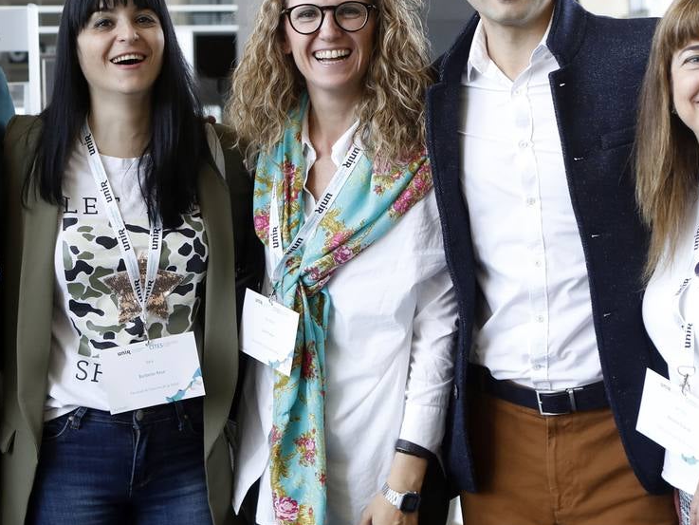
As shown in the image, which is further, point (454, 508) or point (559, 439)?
point (454, 508)

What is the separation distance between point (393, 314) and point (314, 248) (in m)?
0.17

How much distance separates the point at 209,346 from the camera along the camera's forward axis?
217cm

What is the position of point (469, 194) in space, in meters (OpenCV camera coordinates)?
(0.20, -0.11, 2.16)

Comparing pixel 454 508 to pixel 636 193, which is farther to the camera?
pixel 454 508

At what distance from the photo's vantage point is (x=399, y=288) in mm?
2105

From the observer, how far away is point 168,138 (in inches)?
86.2

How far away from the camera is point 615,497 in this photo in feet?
7.00

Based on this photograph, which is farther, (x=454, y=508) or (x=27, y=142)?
(x=454, y=508)

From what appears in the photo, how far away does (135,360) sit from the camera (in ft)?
6.89

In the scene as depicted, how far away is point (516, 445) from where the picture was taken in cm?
218

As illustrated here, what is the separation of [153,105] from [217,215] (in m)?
0.23

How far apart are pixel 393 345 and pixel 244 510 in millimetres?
404

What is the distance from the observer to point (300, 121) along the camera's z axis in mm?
2226

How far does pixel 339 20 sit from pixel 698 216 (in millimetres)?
660

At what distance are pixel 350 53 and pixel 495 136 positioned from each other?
0.93ft

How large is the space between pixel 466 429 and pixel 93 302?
656 millimetres

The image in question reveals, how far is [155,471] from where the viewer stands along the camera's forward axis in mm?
2169

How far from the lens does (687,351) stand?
6.43 ft

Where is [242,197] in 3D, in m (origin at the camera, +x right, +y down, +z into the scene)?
(-0.19, -0.11, 2.25)

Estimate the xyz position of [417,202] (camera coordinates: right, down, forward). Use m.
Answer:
(0.11, -0.10, 2.15)
